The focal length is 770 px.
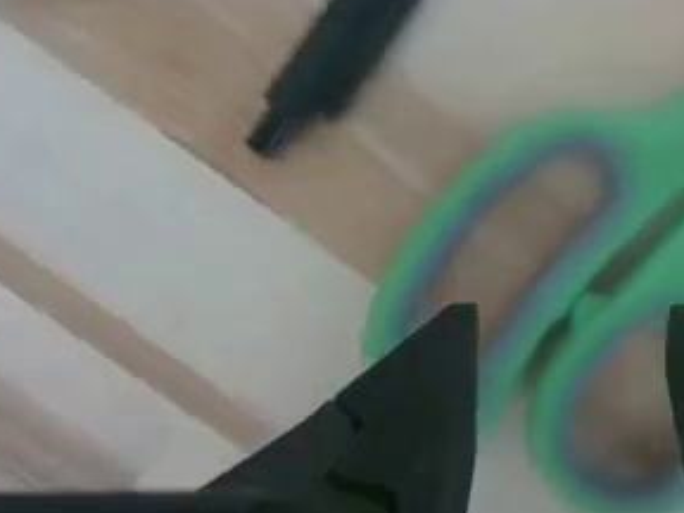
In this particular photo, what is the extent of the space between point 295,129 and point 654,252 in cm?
7.3

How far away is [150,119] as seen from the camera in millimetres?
160

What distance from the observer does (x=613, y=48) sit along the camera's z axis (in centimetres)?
14.0

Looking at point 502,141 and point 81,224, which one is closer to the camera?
point 502,141

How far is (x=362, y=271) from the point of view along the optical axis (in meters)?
0.157

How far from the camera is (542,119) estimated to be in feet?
0.476

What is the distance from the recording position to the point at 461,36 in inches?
5.74

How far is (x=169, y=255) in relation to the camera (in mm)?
164

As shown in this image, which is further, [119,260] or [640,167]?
[119,260]

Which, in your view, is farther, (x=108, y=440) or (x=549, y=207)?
(x=108, y=440)

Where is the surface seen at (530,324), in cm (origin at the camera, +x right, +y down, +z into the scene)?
(3.7, 1.3, 14.8)

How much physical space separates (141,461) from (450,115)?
95mm

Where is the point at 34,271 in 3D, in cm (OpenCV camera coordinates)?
(-6.0, 0.3, 17.0)

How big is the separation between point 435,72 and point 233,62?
3.9 cm

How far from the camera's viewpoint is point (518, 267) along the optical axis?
0.494 ft

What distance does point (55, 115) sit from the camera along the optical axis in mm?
164

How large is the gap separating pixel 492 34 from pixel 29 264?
0.103 meters

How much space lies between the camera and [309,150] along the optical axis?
15.5 centimetres

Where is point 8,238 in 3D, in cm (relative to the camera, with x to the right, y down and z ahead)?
(-6.5, -0.4, 17.0)

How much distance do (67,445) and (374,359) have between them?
66 mm
